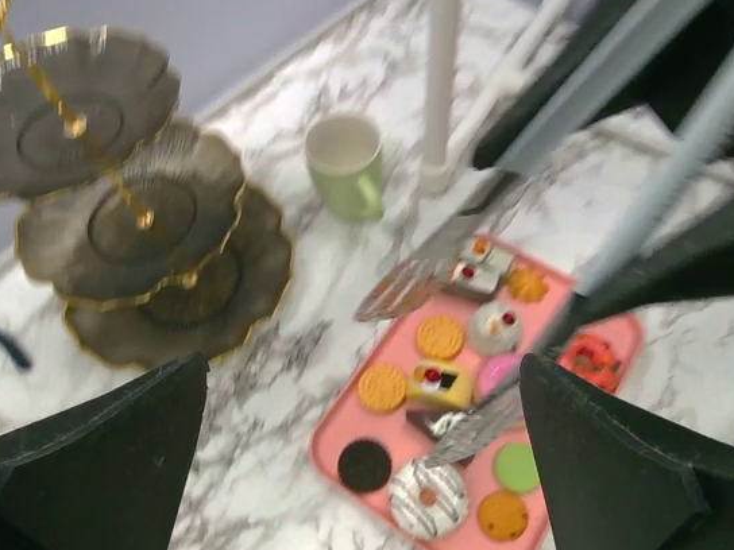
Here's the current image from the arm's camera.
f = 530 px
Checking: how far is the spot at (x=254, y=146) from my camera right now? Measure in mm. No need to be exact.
690 millimeters
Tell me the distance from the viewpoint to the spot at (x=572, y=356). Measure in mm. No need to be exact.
492 millimeters
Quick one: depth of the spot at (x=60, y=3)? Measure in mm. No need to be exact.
541 millimeters
